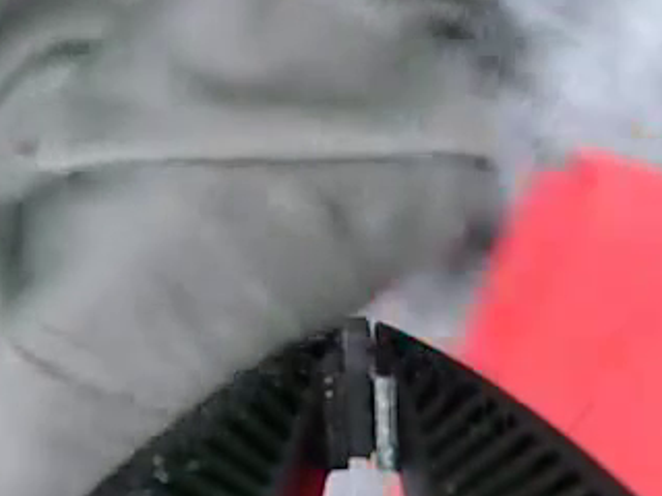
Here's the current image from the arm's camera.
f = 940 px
- What's the camera depth reading for the spot at pixel (632, 145)? Round it. Reply in plain English.
- In this image, the depth of the spot at pixel (632, 145) is roughly 15 centimetres.
- What's the camera depth reading for the spot at pixel (520, 447)? Round it. Reply in plain English.
- In this image, the depth of the spot at pixel (520, 447) is roughly 11 centimetres.
- What's the camera depth reading for the spot at pixel (499, 114)? Round it. Reply in plain English.
- In this image, the depth of the spot at pixel (499, 114) is roughly 15 centimetres.
- What's the camera depth reading for the spot at pixel (611, 89)? Round it. Reply in plain English.
- In this image, the depth of the spot at pixel (611, 89) is roughly 14 centimetres.
- What's the camera depth reading for the spot at pixel (185, 459)? Round it. Reply in plain English.
- In this image, the depth of the spot at pixel (185, 459) is roughly 11 centimetres.
- What's the camera depth reading for the spot at pixel (524, 435)? Round it. Reply in plain English.
- In this image, the depth of the spot at pixel (524, 435) is roughly 11 centimetres.
- I'm checking: the spot at pixel (512, 420) further than 5 centimetres from the camera?
- Yes
